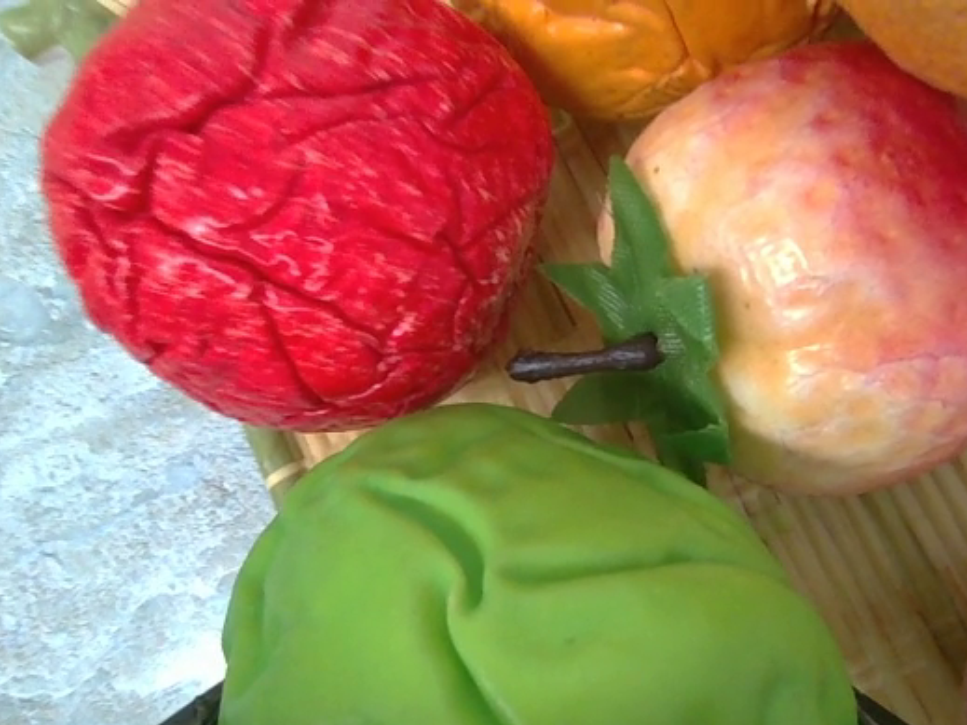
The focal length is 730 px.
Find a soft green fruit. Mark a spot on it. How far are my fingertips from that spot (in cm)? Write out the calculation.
Where the fingertips would meet: pixel (529, 714), depth ~ 9.5 cm
Soft green fruit: pixel (535, 690), depth ~ 6.1 cm
Ahead = object depth - fingertip depth = 6.1 - 9.5 = -3.4 cm
Right of the fingertips ~ 0.0 cm
Down from the fingertips ~ -1.5 cm
Straight-line distance = sqrt(ahead**2 + right**2 + down**2) = sqrt((-3.4)**2 + 0.0**2 + (-1.5)**2) = 3.7 cm
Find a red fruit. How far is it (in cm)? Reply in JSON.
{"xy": [293, 196], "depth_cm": 8.1}
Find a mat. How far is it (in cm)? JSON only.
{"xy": [926, 560], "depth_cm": 11.8}
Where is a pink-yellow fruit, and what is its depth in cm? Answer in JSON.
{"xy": [861, 261], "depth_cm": 7.4}
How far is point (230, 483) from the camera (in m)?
0.154
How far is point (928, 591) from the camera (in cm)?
11.7
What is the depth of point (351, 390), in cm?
9.2
